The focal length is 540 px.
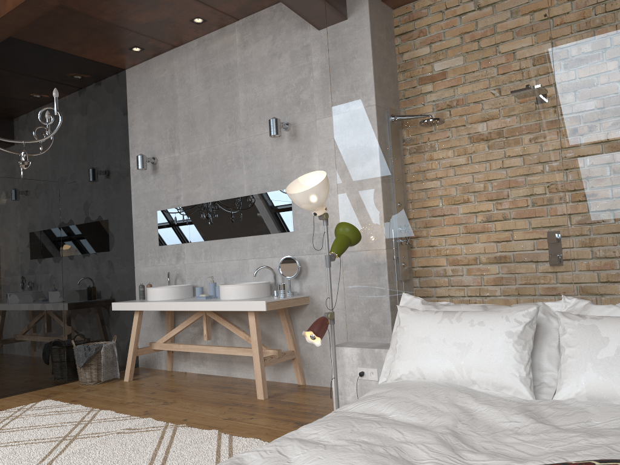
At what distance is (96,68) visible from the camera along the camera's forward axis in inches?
230

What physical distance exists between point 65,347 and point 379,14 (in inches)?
167

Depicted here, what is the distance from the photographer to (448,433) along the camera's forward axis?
194 cm

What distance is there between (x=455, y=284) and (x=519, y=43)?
139cm

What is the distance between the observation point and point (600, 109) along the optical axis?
2.70 m

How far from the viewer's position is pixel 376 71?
3.47m

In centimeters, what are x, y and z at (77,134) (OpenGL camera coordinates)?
(-242, 102, -559)

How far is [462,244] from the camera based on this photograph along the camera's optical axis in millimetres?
3122

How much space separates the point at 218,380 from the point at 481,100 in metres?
3.39

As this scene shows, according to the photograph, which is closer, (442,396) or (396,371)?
(442,396)

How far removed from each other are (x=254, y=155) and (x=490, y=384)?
3190mm

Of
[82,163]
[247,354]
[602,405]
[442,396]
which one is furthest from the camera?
[82,163]

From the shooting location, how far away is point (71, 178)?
5.49 m

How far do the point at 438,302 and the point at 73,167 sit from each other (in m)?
4.17

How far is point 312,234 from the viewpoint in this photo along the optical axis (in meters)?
4.55

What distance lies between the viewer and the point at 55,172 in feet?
17.6

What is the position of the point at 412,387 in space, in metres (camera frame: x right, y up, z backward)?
(0.47, -0.71, -2.45)

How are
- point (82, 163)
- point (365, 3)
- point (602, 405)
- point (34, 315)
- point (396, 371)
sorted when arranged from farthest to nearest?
point (82, 163), point (34, 315), point (365, 3), point (396, 371), point (602, 405)

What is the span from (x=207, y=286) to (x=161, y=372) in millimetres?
1100

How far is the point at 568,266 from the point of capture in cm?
278

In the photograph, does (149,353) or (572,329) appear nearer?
(572,329)

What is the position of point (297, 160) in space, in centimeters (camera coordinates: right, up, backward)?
(-11, 63, -465)

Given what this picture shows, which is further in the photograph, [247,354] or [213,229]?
[213,229]
